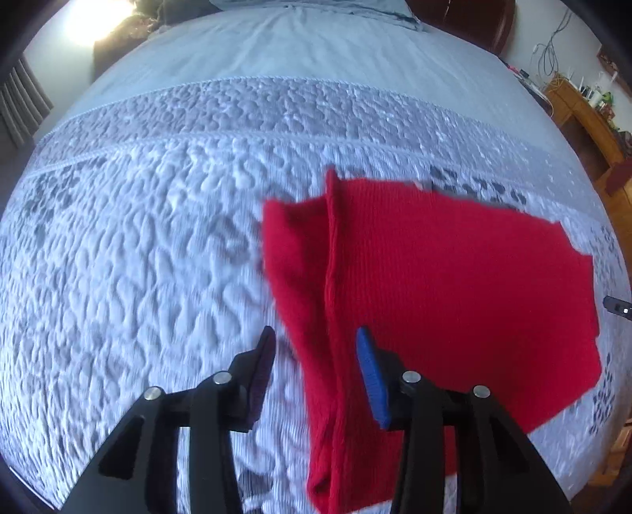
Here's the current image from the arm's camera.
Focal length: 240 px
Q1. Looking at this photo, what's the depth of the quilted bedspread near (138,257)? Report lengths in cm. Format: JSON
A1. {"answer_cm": 16.8}

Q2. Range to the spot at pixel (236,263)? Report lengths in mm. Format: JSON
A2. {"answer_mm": 182}

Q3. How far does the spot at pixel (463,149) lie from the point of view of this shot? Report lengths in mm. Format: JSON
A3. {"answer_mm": 285}

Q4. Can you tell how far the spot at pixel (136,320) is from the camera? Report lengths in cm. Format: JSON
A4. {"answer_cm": 15.1}

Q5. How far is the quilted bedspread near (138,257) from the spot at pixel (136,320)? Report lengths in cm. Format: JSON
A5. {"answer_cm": 5.4}

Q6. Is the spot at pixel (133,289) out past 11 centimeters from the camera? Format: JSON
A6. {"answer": true}

